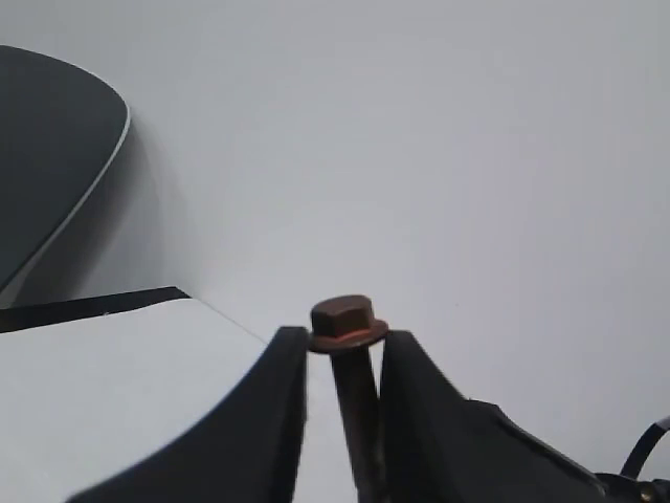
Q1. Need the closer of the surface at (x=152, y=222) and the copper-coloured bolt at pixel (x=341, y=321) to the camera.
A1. The copper-coloured bolt at pixel (x=341, y=321).

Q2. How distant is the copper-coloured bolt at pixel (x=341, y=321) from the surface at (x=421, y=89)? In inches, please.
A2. About 21.6 in.

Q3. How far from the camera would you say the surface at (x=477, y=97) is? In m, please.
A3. About 0.588 m.

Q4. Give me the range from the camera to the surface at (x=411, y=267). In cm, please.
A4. About 64.2 cm.

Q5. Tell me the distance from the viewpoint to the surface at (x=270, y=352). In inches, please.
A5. About 4.0 in.

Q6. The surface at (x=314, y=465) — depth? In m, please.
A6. About 0.526 m.

